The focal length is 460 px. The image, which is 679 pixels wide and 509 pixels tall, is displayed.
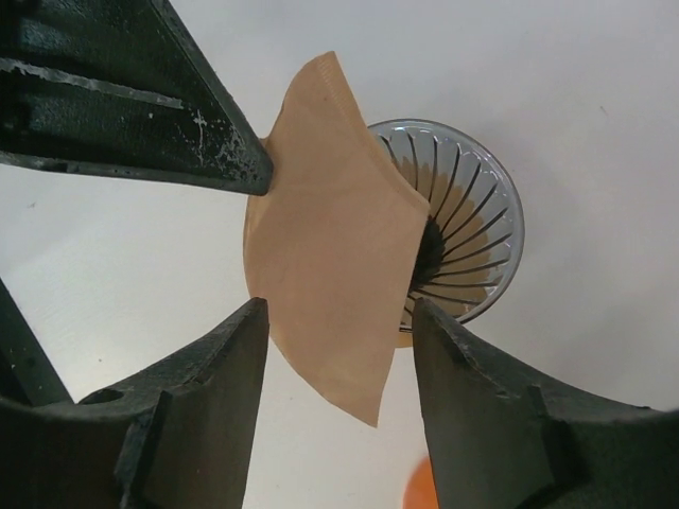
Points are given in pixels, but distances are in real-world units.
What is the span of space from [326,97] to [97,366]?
30.8 centimetres

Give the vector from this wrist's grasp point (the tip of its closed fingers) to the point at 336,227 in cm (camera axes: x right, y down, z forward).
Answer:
(-0.1, -2.6, 1.2)

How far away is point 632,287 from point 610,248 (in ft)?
0.125

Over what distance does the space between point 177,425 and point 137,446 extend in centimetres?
1.3

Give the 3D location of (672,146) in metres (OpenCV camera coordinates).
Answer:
(0.315, -0.102, 0.424)

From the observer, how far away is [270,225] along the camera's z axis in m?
0.163

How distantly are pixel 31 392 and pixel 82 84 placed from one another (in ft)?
1.092

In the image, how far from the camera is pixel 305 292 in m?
0.170

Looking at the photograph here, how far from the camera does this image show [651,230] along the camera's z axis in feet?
1.325

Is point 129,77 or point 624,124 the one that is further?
point 624,124

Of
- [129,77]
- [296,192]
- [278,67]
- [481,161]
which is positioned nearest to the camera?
[129,77]

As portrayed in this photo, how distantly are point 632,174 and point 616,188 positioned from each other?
0.023 metres

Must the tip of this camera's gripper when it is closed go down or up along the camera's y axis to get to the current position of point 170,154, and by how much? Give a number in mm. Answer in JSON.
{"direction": "up", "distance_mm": 47}

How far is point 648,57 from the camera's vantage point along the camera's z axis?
0.446 metres

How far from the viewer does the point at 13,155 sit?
0.374 feet

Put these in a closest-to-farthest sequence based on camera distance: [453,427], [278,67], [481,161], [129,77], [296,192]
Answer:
1. [453,427]
2. [129,77]
3. [296,192]
4. [481,161]
5. [278,67]

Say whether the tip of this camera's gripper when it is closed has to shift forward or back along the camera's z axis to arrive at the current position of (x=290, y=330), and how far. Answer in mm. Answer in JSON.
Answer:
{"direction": "forward", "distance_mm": 25}

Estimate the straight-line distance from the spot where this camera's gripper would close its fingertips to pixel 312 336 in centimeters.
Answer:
3.2

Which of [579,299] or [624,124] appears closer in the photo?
[579,299]

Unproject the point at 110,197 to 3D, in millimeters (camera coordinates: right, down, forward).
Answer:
(-194, -48, 388)

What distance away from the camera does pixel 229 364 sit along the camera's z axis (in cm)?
9.9

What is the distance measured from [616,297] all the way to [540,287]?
68 millimetres

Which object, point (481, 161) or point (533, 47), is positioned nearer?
point (481, 161)

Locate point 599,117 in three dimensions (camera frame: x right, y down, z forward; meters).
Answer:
(0.247, -0.131, 0.428)

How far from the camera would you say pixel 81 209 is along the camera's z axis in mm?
385

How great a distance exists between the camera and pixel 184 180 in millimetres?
143

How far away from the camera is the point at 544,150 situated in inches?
16.45
